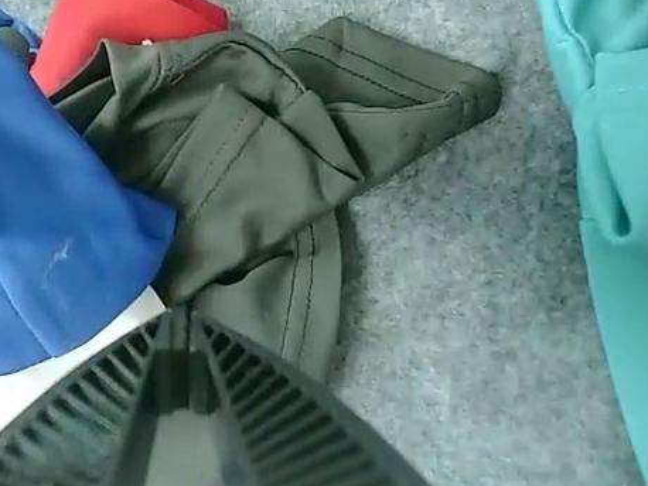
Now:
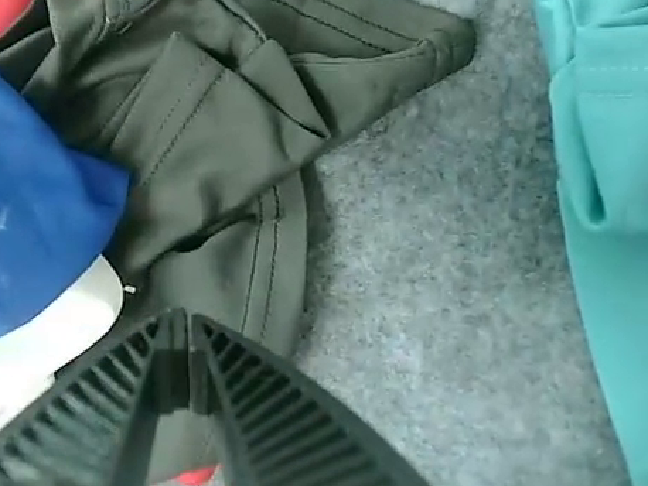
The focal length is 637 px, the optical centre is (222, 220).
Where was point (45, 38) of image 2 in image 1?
[106, 87]
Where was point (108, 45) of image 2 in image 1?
[161, 94]
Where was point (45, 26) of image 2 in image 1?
[106, 76]
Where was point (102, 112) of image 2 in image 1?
[153, 154]
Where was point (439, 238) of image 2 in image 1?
[467, 276]
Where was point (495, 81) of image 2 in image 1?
[520, 130]
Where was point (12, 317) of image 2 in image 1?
[70, 338]
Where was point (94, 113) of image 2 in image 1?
[145, 155]
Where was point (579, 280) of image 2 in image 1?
[602, 319]
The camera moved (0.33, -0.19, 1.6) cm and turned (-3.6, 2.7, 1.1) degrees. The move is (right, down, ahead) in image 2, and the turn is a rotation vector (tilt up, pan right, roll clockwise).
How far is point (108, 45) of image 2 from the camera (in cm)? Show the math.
Match in image 1: (161, 94)
Lens distortion: small
With the camera's turn undone = (161, 94) rotated by (3.6, -2.7, -1.1) degrees = (127, 52)
Disparity in x = 127 − 108 = 19 px
Pixels from centre = 127 − 222 = -95 px
Depth = (focal length × move right − pixels from centre × move ahead) / disparity = (637 × 0.33 − (-95) × 1.6) / 19 = (210.21 − (-152)) / 19 = 362.21 / 19 = 19.1 cm
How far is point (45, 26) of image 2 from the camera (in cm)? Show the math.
Match in image 1: (106, 76)
Lens distortion: small
With the camera's turn undone = (106, 76) rotated by (3.6, -2.7, -1.1) degrees = (69, 34)
Disparity in x = 69 − 45 = 24 px
Pixels from centre = 69 − 222 = -153 px
Depth = (focal length × move right − pixels from centre × move ahead) / disparity = (637 × 0.33 − (-153) × 1.6) / 24 = (210.21 − (-244.8)) / 24 = 455.01 / 24 = 19.0 cm
